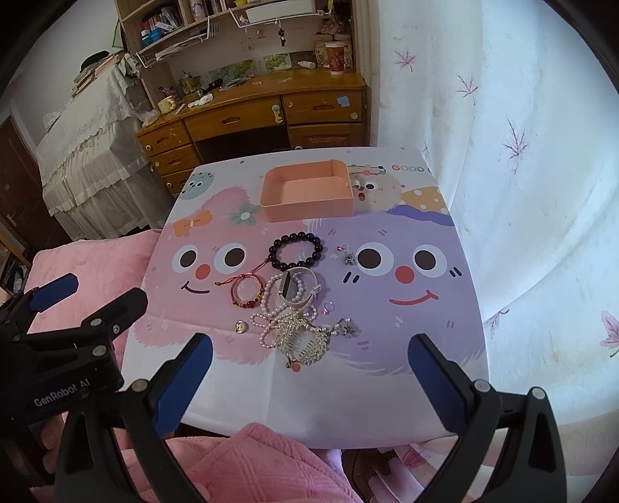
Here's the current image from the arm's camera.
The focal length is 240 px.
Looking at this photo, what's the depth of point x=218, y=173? The camera depth at point x=218, y=173 is 0.59 metres.
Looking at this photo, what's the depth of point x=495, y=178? The camera depth at point x=495, y=178 is 0.24 metres.
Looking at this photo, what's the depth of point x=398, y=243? The camera depth at point x=398, y=243 is 0.40 metres.
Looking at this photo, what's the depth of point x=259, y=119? The camera depth at point x=259, y=119 is 0.88 metres.
